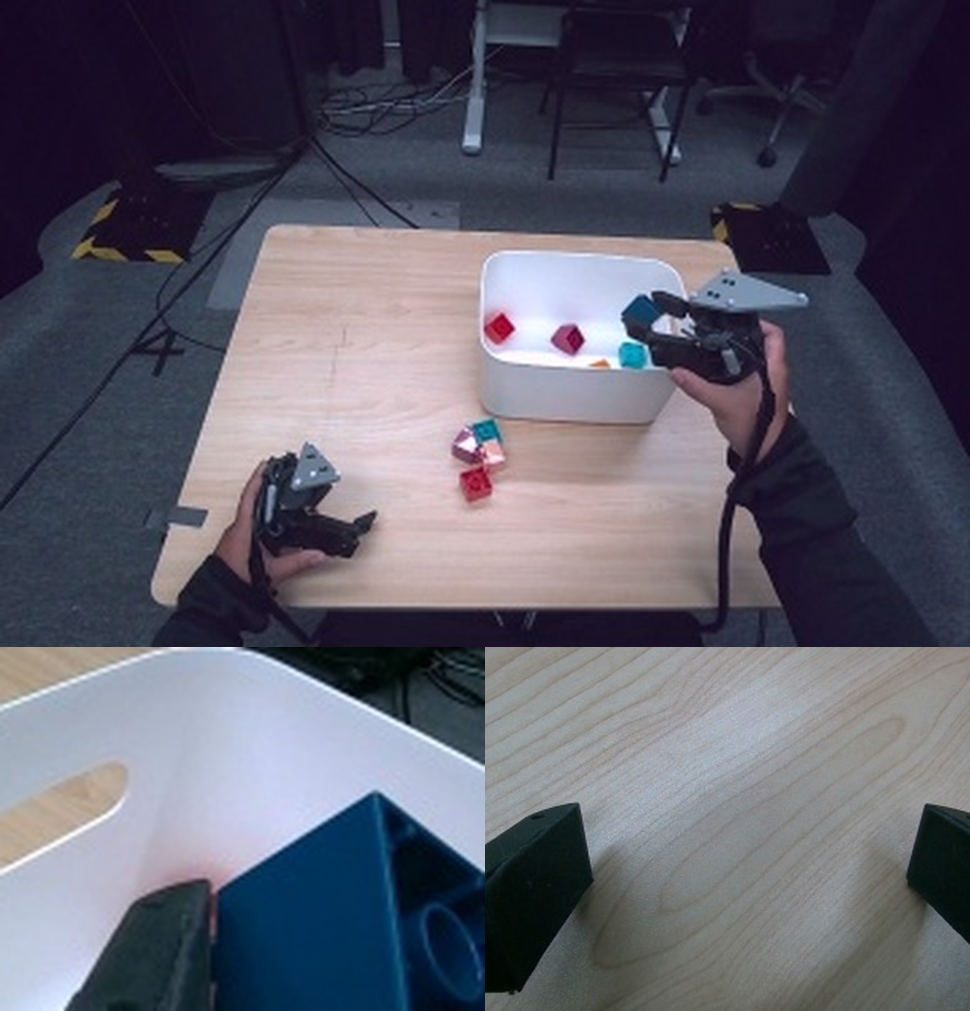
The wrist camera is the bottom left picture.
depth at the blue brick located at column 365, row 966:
8 centimeters.
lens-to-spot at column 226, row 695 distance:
31 centimeters.
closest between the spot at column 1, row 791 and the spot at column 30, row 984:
The spot at column 1, row 791.
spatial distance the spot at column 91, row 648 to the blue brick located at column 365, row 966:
55 centimeters.
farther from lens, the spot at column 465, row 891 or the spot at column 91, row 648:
The spot at column 91, row 648.
